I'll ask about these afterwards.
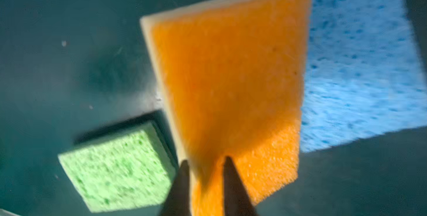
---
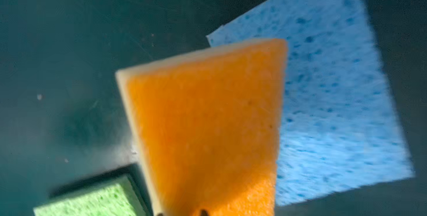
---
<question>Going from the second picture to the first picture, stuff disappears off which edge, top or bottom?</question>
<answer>top</answer>
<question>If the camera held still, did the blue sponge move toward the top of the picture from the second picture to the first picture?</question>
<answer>yes</answer>
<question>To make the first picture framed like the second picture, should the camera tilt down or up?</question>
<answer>up</answer>
